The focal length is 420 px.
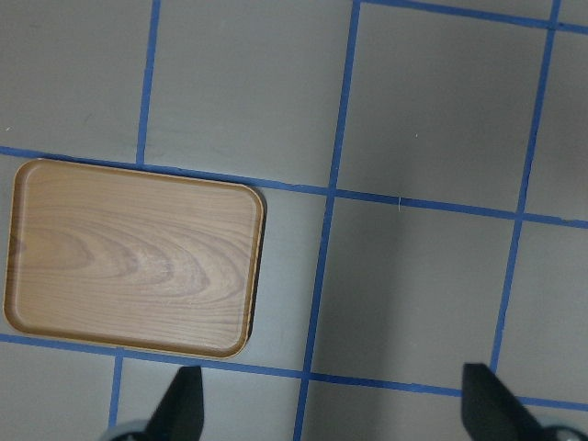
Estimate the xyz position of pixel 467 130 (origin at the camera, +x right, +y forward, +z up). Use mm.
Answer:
(212, 534, 112)

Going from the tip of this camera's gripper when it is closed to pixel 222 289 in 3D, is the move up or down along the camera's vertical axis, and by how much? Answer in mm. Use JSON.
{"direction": "down", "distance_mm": 31}

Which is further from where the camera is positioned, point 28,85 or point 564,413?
point 564,413

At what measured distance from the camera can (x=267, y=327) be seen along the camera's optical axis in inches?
21.58

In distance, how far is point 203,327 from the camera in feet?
1.79

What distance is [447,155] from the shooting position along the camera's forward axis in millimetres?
535

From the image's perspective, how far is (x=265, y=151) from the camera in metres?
0.53

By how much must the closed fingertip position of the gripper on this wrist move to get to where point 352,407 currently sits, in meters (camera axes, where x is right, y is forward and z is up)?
(0.059, 0.396, -0.188)

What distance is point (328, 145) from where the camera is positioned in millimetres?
533

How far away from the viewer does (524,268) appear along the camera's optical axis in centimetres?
54.6

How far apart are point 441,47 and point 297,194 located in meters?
0.26

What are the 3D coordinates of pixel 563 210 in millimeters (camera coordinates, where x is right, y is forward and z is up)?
(340, 542, 11)

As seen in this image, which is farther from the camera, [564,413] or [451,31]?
[564,413]

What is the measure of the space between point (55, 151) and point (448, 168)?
493mm

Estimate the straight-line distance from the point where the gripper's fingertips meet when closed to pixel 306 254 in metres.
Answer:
0.38

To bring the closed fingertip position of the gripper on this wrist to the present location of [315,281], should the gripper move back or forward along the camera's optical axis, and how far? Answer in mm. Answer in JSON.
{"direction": "forward", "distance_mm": 384}

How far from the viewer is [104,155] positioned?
20.89 inches

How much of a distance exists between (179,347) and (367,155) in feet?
1.13

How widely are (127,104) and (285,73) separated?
0.20m

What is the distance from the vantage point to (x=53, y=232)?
0.53 metres

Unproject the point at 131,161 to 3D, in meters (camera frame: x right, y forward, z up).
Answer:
(-0.208, 0.532, 0.073)

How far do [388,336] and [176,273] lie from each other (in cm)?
28.3

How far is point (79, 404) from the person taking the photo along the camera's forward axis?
21.77 inches

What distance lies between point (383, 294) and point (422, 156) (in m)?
0.18
